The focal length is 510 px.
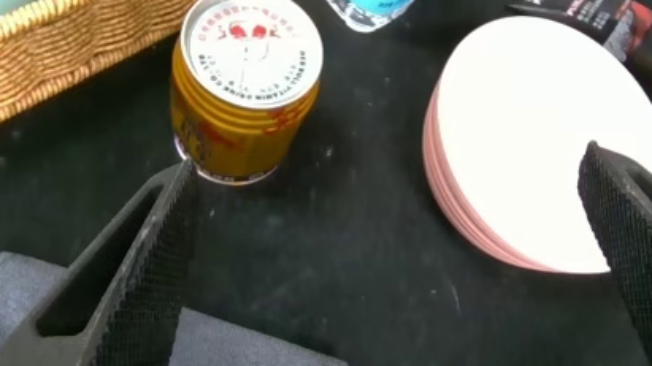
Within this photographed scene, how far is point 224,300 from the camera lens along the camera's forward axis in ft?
0.870

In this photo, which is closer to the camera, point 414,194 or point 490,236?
point 490,236

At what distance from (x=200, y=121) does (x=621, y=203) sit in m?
0.173

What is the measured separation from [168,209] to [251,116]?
12.2 cm

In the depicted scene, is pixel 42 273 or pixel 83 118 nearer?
pixel 42 273

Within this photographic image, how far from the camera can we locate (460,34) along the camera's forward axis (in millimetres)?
362

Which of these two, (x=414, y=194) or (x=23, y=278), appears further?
(x=414, y=194)

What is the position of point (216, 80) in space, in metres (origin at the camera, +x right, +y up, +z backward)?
(-0.044, 0.042, -0.209)

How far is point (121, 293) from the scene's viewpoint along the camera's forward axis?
80 mm

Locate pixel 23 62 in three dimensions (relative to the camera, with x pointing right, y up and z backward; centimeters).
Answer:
(-13.9, 5.5, -24.0)

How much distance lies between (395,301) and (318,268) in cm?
4.8

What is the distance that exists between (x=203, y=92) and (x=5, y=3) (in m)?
0.101

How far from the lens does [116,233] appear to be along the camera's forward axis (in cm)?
9.1

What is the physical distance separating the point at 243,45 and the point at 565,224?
0.179 metres

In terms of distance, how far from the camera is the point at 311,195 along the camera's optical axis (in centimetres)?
29.6

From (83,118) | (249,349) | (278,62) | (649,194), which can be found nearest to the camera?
(649,194)

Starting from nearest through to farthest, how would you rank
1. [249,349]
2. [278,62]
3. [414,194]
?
[278,62] < [249,349] < [414,194]

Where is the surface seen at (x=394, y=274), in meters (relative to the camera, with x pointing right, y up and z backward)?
(0.040, -0.053, -0.293)

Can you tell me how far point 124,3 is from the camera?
0.256 m

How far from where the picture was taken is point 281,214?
28.8 cm

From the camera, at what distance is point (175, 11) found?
11.39 inches

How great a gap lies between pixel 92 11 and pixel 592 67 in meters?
0.272

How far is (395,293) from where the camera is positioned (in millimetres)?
289
